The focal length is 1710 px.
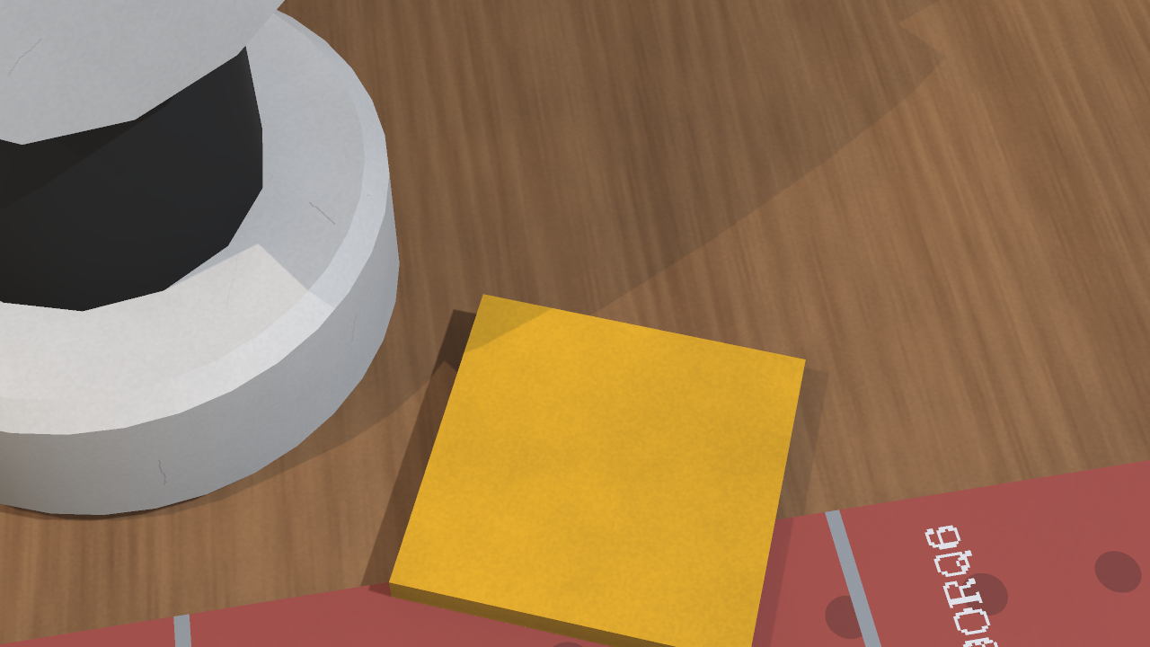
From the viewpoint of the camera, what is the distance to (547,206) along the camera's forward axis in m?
0.341

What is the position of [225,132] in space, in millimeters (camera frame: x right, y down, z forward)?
(-56, -31, 275)

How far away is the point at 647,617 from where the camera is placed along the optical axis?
28.2 cm

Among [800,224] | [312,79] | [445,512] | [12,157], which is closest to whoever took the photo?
[12,157]

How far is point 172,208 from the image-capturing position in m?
0.273

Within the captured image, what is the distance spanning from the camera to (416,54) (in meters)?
0.364

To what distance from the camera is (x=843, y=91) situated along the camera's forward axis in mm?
360

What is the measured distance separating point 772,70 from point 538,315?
3.37 inches

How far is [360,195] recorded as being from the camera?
0.975 ft

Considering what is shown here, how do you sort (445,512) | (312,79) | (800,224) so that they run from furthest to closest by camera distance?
(800,224), (312,79), (445,512)

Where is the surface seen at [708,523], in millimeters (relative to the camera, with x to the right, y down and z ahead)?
(23, 34, 292)

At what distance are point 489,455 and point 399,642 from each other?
0.119 feet

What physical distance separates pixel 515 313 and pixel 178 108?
0.081 meters

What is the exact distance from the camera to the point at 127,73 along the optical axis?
0.227 metres

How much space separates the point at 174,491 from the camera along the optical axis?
29.4cm

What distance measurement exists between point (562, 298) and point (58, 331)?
9.5 cm

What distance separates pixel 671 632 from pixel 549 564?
0.023m

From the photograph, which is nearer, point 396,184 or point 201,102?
point 201,102

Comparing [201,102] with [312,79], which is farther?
[312,79]

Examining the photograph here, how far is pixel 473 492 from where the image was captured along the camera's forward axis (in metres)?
0.294

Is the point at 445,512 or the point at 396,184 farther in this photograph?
the point at 396,184

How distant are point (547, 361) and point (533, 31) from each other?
91mm

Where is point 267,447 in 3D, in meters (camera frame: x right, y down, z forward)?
(-0.054, 0.022, 0.298)
